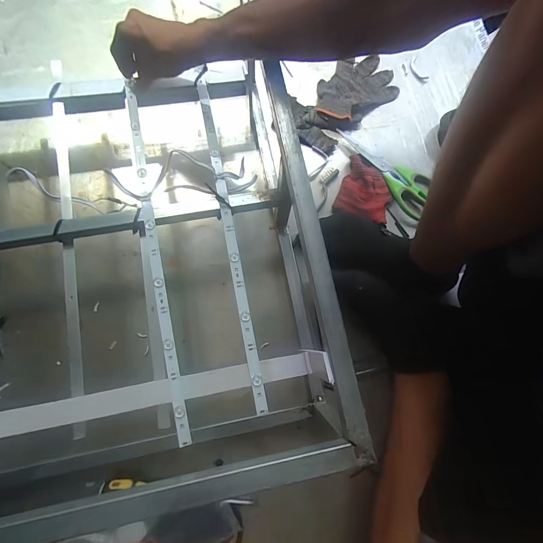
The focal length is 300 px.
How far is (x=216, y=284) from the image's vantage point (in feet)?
1.612

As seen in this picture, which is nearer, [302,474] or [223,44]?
[302,474]

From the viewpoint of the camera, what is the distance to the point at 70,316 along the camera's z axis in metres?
0.383

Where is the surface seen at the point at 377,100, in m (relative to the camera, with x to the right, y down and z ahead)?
(0.203, -0.329, 0.582)

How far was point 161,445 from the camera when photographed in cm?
41.3

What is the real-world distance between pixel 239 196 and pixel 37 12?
530 mm

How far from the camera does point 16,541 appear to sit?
22.7 cm

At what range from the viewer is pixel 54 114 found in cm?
51.9

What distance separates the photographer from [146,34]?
0.357m

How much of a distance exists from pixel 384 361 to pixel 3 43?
85.8cm

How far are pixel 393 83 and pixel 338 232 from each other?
34.5cm

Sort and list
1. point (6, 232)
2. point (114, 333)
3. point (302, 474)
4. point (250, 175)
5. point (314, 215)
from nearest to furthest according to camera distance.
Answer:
point (302, 474) < point (314, 215) < point (6, 232) < point (114, 333) < point (250, 175)

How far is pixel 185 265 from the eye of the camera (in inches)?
19.64

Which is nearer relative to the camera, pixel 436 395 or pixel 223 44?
pixel 223 44

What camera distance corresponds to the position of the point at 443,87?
0.610 m

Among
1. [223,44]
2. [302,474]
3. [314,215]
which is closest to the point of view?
[302,474]

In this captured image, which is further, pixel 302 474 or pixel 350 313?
pixel 350 313

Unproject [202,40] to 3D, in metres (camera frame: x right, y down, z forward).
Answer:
(-0.082, -0.272, 0.358)

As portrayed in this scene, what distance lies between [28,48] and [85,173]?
0.896 feet

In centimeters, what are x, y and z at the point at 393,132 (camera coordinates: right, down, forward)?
(23.3, -26.7, 58.1)

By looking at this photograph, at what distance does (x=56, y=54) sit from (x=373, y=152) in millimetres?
610

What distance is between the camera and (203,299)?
0.486 metres

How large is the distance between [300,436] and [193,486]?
0.772 ft
